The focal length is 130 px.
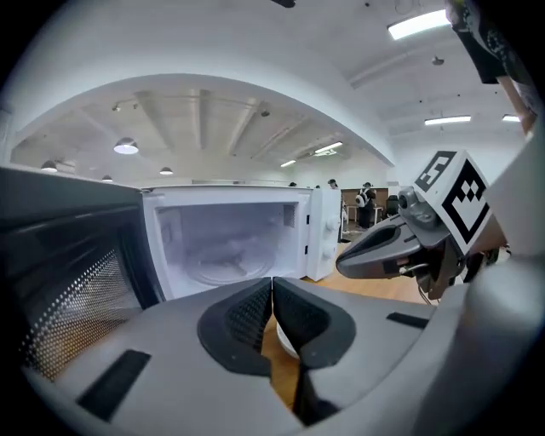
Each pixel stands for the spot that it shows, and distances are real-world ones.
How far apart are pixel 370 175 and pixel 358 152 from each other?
97.4cm

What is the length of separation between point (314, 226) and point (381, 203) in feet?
15.323

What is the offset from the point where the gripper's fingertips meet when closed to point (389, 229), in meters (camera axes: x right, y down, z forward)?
(0.154, -0.036, 0.028)

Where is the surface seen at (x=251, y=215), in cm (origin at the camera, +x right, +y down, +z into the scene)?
(-7.8, -0.8, 51.6)

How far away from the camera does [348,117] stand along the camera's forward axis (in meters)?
1.644

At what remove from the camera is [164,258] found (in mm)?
174

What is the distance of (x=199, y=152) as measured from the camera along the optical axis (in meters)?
4.313

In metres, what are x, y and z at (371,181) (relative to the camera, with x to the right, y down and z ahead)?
(3.428, -1.196, 3.639)

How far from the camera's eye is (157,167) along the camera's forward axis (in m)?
3.653

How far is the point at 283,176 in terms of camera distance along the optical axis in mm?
5402

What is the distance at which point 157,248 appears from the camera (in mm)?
159

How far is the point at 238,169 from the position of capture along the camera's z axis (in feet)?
16.482

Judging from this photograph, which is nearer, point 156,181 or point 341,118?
point 341,118

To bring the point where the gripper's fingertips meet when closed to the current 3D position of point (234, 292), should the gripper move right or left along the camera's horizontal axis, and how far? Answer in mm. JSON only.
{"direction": "left", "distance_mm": 32}

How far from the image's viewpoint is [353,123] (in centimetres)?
171.9

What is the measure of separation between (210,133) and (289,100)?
3.621m

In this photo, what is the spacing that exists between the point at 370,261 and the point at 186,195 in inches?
10.11

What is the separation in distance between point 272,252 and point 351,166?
519.3cm

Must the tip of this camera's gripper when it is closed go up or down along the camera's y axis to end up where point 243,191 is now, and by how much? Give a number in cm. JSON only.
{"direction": "up", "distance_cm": 9.9}

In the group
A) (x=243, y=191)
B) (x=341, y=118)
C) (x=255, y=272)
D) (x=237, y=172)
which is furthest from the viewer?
(x=237, y=172)

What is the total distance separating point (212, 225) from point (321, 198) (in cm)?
38.3

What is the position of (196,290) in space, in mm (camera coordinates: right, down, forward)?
(-154, 153, 222)

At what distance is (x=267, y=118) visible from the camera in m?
3.061

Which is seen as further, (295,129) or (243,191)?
(295,129)

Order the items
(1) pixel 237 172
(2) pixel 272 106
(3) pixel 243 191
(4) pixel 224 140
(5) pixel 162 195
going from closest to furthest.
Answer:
(5) pixel 162 195
(3) pixel 243 191
(2) pixel 272 106
(4) pixel 224 140
(1) pixel 237 172

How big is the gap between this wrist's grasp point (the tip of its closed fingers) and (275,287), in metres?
0.013

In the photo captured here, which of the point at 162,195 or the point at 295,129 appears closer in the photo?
the point at 162,195
